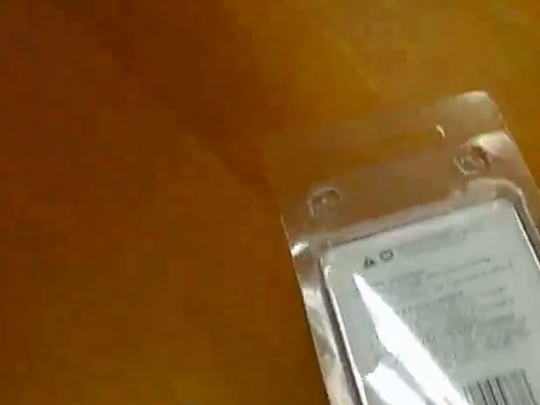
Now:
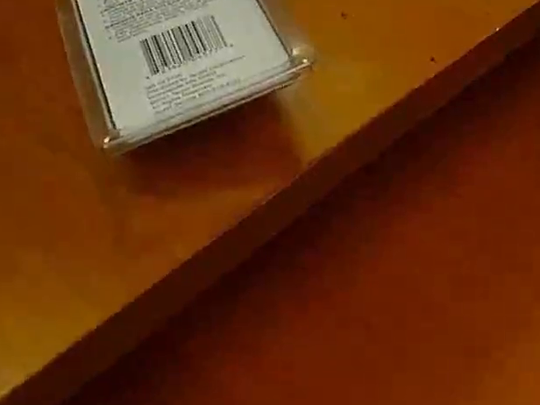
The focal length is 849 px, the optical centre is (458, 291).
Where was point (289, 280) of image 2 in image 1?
out of view
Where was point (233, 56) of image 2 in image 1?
out of view
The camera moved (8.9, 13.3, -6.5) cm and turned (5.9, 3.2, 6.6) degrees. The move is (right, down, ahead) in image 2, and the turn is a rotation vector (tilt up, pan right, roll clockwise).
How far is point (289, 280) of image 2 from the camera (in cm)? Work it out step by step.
Same point in image 1: out of view, so can't triangulate
Estimated depth ≈ 36.5 cm
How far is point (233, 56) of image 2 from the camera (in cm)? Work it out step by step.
Same point in image 1: out of view, so can't triangulate
Estimated depth ≈ 26.4 cm
